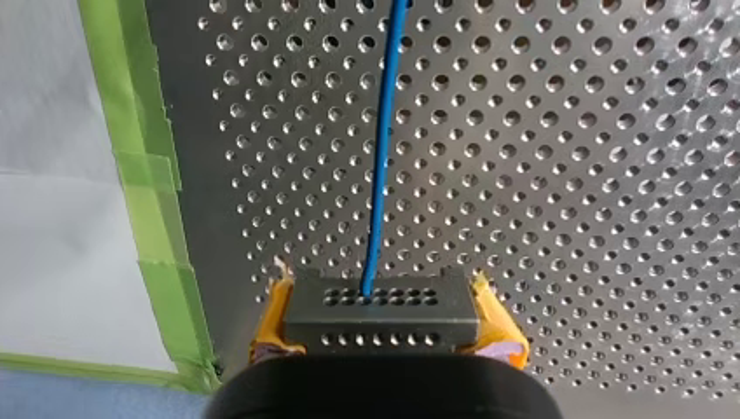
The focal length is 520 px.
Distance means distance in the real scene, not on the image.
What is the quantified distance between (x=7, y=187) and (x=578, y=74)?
39.0 cm

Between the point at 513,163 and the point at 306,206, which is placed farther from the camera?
the point at 306,206

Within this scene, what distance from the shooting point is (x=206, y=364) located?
1.481 ft

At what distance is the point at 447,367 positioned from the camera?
0.08 meters

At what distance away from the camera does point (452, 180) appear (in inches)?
12.63

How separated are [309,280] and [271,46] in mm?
202

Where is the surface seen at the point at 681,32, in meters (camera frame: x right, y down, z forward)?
(0.151, -0.094, 0.258)

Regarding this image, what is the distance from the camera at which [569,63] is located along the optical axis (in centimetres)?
27.4

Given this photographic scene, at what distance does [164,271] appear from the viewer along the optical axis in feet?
1.31

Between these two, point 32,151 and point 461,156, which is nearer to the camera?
point 461,156

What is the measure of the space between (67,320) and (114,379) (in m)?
0.08

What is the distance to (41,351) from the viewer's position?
1.597 ft

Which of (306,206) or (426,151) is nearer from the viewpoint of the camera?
(426,151)

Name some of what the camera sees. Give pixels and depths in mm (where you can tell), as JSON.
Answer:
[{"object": "grey connector", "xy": [381, 309], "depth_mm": 115}, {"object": "blue cable", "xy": [381, 147]}]

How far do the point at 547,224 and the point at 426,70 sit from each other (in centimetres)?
12.5

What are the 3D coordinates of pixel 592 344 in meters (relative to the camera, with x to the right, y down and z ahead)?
(0.157, 0.086, 0.377)

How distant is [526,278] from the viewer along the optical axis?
1.158 ft

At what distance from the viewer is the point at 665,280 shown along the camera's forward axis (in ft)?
1.11
